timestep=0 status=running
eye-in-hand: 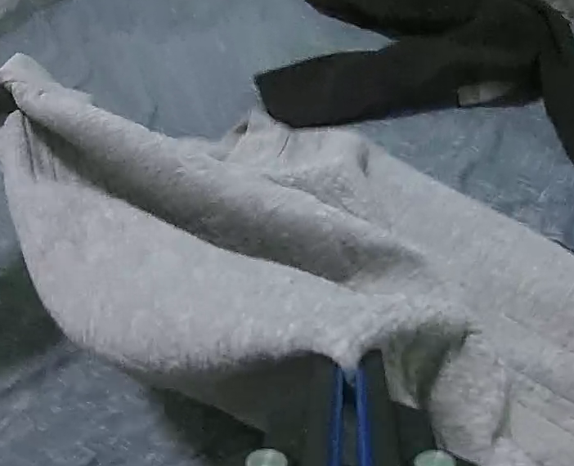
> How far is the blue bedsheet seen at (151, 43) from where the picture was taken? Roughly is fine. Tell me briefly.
I'd say 30 inches.
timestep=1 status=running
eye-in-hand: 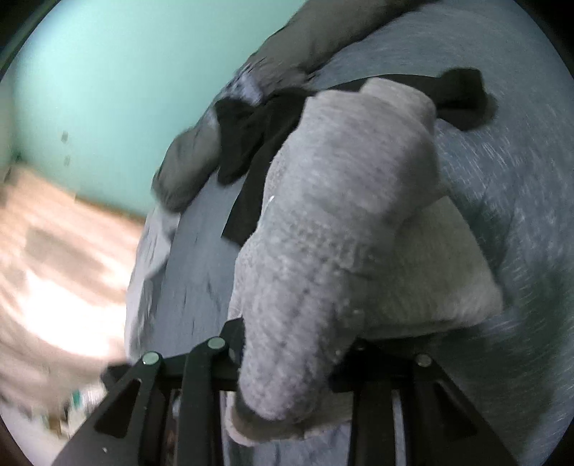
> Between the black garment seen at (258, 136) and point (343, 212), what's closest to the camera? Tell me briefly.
That's point (343, 212).
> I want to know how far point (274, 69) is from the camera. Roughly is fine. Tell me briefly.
The camera is 20 inches from point (274, 69).
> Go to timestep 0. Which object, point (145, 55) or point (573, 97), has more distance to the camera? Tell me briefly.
That would be point (145, 55).
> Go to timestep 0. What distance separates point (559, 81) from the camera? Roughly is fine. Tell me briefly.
Estimated at 19 inches.
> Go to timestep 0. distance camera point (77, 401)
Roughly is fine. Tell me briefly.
Roughly 14 inches.
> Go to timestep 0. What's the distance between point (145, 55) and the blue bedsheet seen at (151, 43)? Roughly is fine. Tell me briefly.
Close to 2 inches.
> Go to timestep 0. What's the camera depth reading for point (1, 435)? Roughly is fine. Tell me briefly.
13 inches from the camera.
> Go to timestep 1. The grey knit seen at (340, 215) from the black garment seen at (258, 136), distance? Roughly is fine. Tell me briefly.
20 inches
